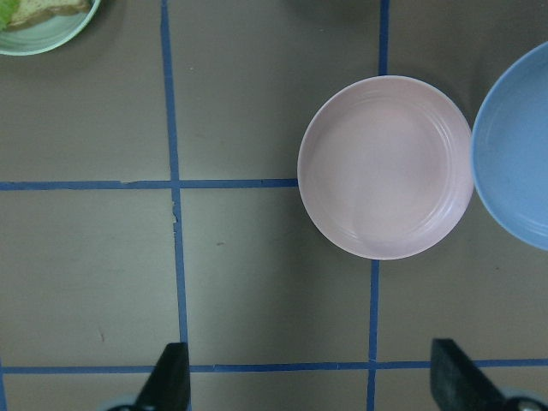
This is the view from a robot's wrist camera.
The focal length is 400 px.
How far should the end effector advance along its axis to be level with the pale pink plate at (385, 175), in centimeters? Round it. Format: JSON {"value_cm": 32}
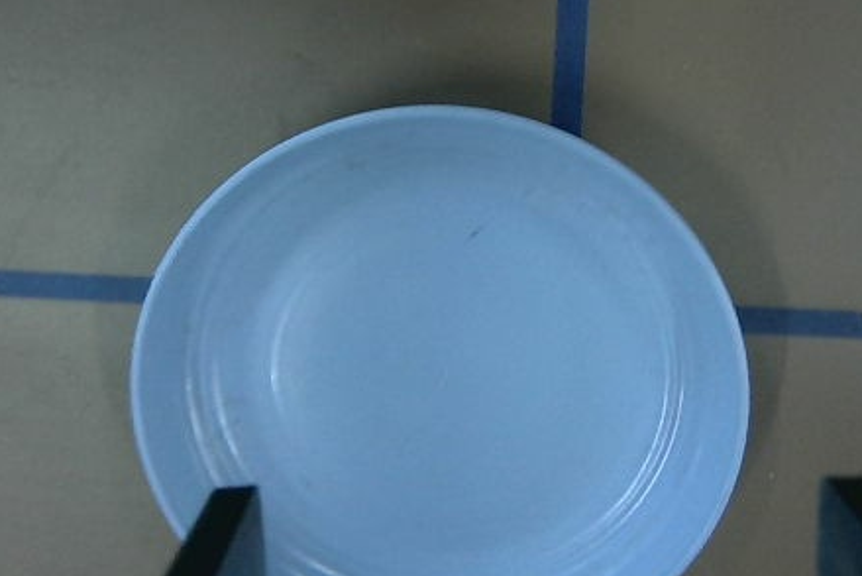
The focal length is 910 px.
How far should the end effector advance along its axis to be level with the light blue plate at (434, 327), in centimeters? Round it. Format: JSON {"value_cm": 14}
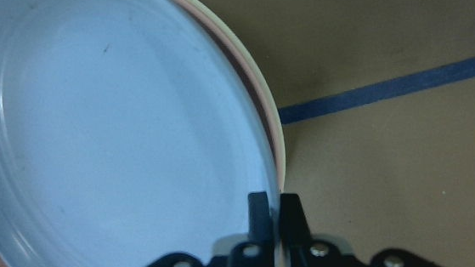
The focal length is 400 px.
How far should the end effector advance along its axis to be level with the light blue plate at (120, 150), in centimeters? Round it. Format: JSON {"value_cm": 3}
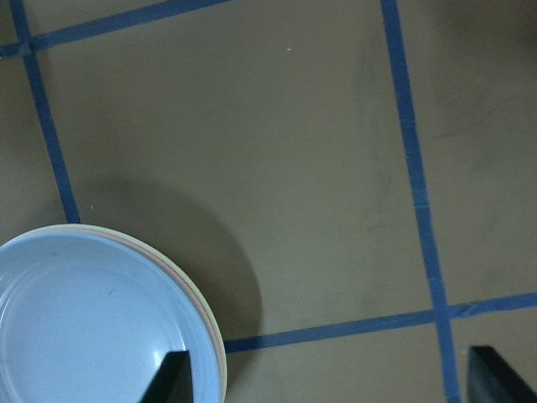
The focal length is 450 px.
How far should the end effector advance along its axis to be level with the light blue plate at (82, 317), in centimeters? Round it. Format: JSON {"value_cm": 17}
